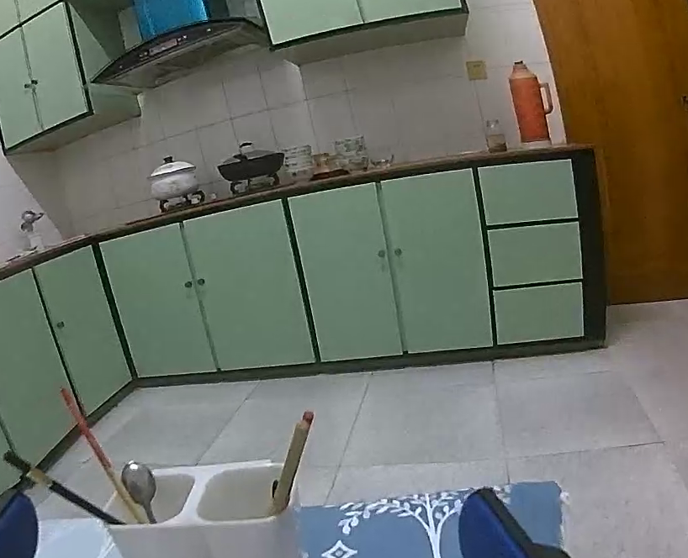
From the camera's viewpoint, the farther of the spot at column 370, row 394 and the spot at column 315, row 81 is the spot at column 315, row 81.
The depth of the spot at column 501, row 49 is 2.18 m.
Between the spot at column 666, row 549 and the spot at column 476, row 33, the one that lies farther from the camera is the spot at column 476, row 33.
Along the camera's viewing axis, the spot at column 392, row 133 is 2.37 m out.
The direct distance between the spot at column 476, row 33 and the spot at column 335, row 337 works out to 1.56 m.
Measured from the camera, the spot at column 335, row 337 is 2.11 m away.
